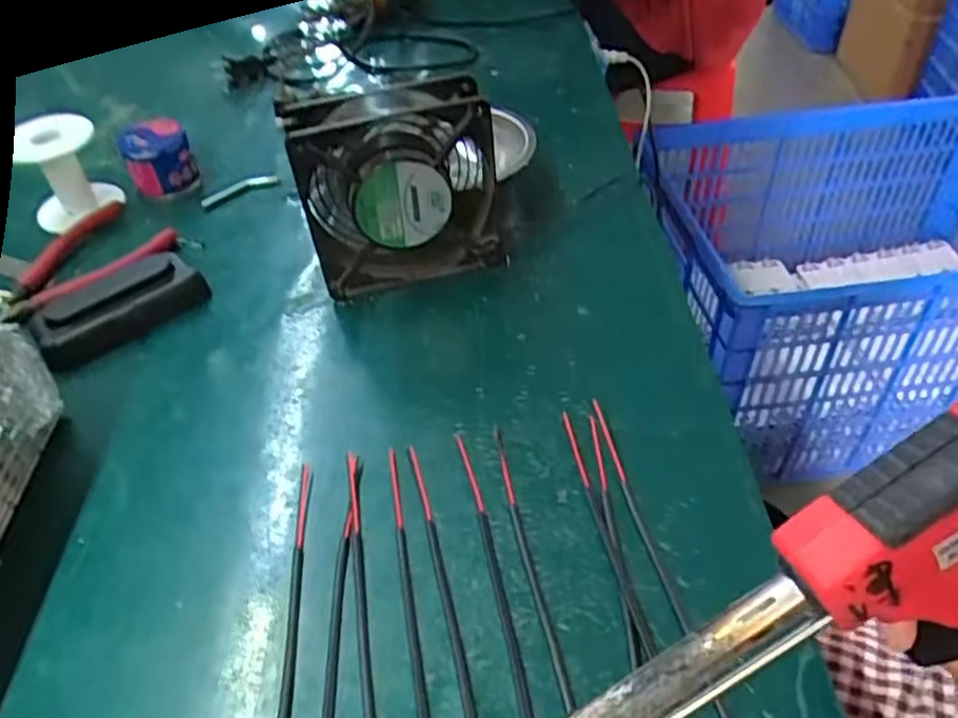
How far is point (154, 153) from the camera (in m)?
0.57
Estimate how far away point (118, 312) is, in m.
0.46
